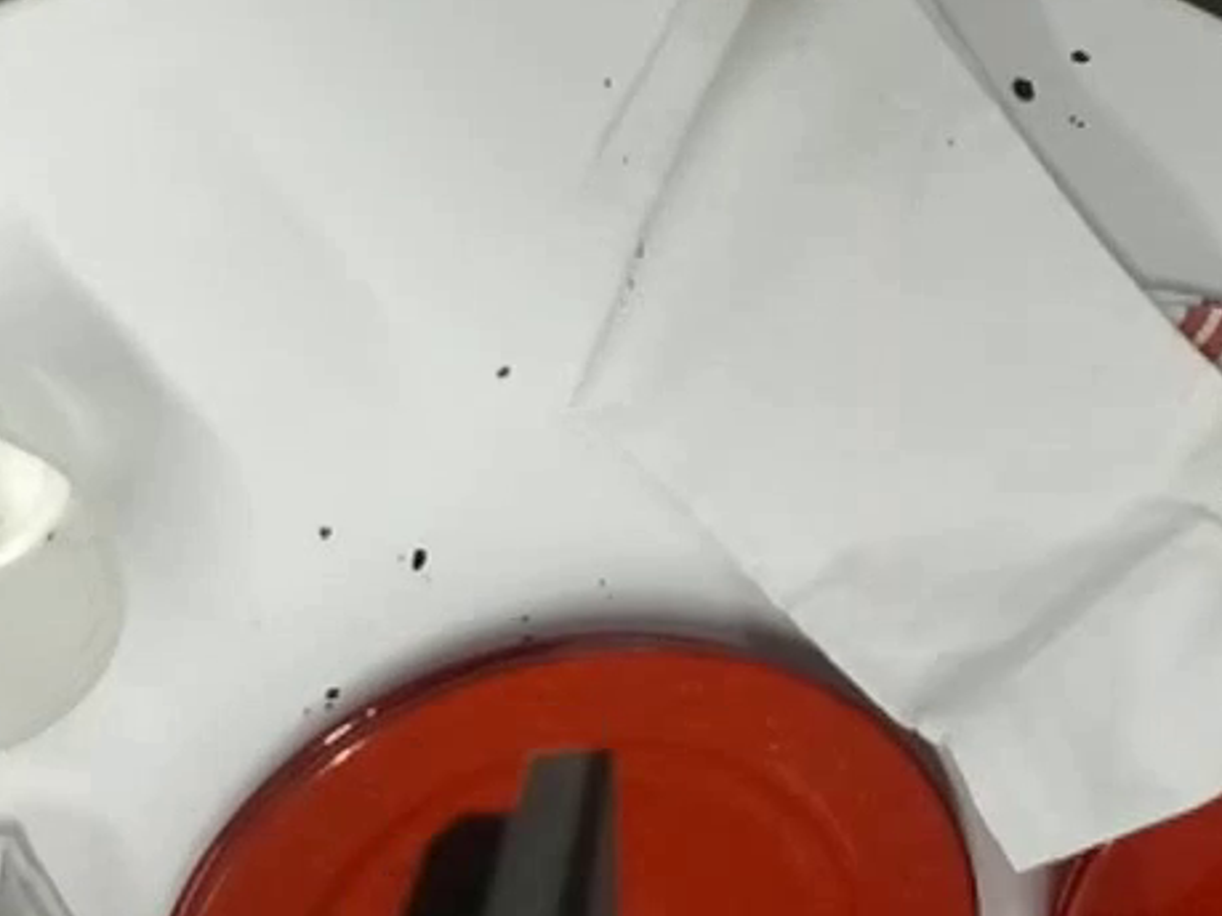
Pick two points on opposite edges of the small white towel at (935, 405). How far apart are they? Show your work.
True size ≈ 13.4 cm
Opposite edges: (739, 560), (1117, 262)
Size in pixels = √((1117 − 739)² + (560 − 262)²) = 481 px
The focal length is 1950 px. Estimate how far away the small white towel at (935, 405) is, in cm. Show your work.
Depth = focal length × true size ÷ size in pixels = 1950 × 13.4 ÷ 481 = 54.3 cm
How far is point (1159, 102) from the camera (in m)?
0.550
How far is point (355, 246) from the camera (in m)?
0.504
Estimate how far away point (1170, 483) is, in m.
0.558
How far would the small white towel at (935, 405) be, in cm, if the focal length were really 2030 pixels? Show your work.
Depth = focal length × true size ÷ size in pixels = 2030 × 13.4 ÷ 481 = 56.6 cm
